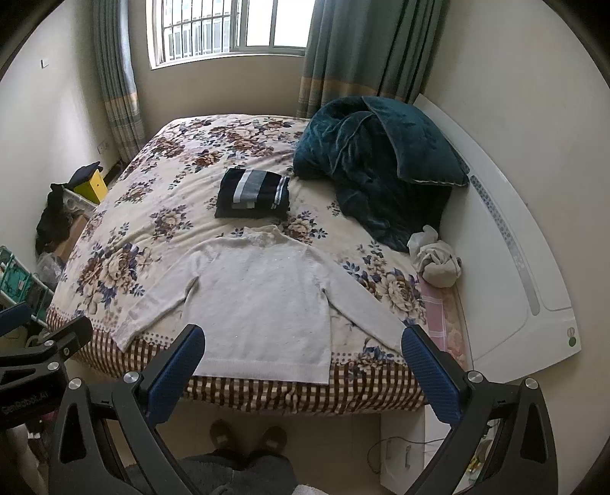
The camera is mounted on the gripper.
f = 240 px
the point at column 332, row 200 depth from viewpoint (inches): 40.1
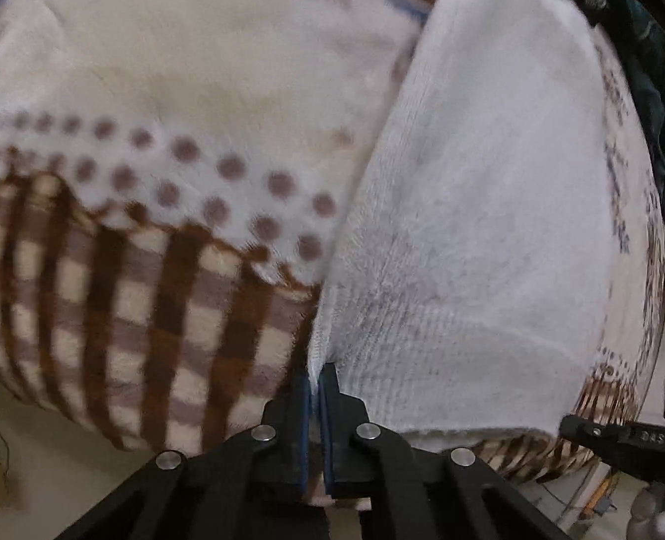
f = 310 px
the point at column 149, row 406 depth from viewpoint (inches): 4.9
